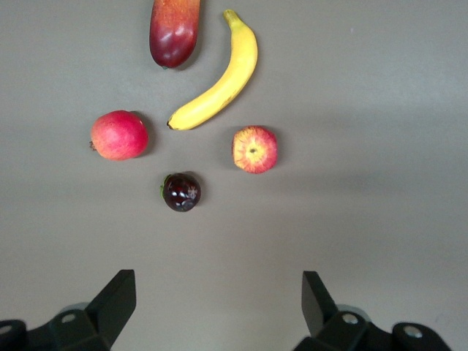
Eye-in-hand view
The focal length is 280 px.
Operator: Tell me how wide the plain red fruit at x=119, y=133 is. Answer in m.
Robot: 0.078 meters
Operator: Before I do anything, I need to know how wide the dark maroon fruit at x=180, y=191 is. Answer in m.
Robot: 0.061 meters
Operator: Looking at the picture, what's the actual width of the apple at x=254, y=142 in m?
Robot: 0.063 meters
